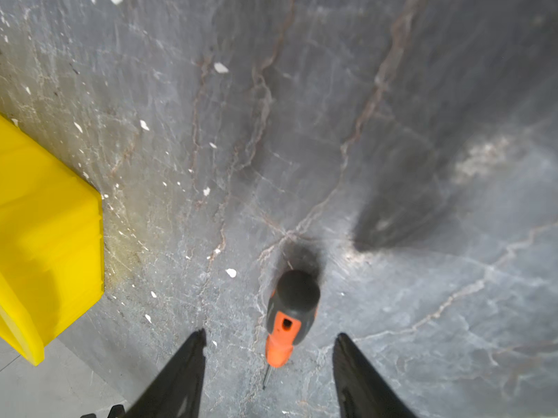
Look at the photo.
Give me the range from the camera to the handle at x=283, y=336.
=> about 4.7 inches
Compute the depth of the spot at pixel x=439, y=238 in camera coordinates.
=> about 3.6 inches
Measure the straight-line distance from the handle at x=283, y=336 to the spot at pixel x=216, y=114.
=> about 4.2 inches
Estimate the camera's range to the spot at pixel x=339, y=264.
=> about 4.6 inches
